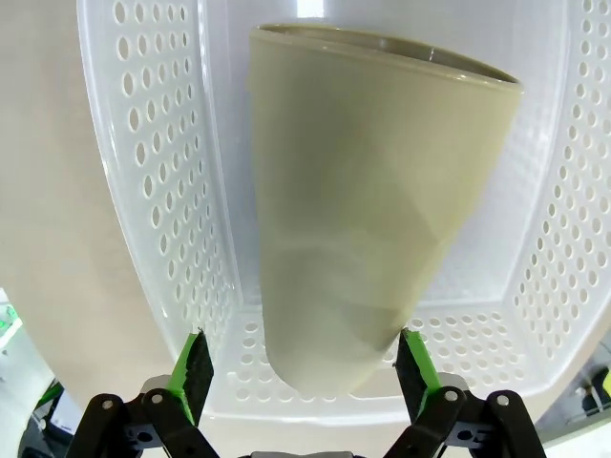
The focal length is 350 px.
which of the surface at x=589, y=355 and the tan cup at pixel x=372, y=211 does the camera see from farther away the surface at x=589, y=355
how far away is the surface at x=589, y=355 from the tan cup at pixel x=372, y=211 357mm
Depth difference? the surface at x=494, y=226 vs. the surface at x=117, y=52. 100mm
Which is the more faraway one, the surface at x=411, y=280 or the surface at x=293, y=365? the surface at x=293, y=365
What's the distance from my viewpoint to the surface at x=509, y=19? 124mm
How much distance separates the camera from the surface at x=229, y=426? 318mm
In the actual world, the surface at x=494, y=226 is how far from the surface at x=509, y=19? 119mm
